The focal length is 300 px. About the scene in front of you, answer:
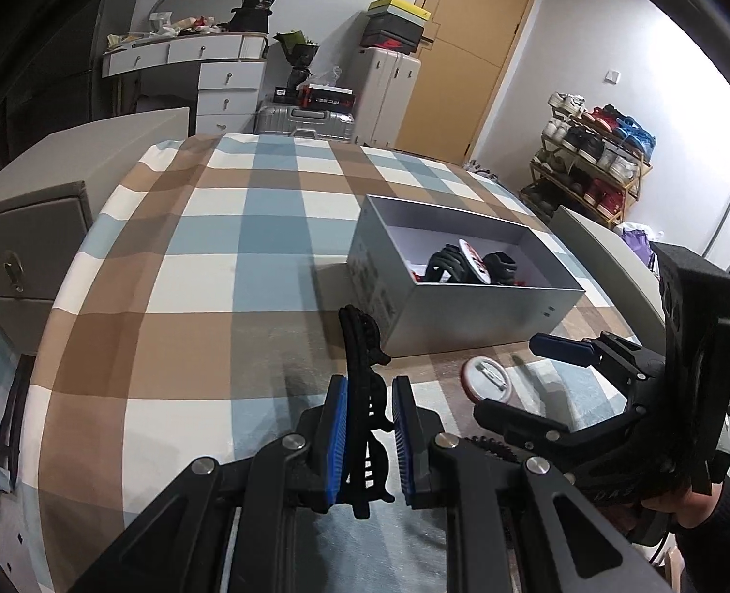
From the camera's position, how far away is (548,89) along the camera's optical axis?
1.461 metres

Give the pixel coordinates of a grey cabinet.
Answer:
(26, 253)

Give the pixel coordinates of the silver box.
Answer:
(475, 316)

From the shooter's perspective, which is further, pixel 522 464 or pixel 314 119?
pixel 314 119

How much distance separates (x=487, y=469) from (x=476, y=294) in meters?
0.115

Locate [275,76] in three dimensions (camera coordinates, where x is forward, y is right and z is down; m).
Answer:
(1.442, -0.570, -1.403)

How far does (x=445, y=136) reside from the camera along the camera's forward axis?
2140 mm

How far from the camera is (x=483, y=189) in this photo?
0.543m

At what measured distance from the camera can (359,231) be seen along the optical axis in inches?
8.52

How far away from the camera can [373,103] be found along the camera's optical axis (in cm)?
138.6

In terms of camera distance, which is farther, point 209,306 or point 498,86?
point 498,86

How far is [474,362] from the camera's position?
20.0 centimetres

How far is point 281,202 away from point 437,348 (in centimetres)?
21.7

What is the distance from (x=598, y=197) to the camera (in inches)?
43.59

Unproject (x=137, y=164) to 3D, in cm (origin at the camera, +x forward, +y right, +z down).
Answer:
(27.5, -29.6, -17.7)

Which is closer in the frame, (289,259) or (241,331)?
(241,331)

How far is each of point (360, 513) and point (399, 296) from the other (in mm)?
109

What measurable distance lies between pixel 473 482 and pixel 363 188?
1.202 ft

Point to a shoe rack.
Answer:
(596, 161)

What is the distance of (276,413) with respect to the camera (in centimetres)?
14.3
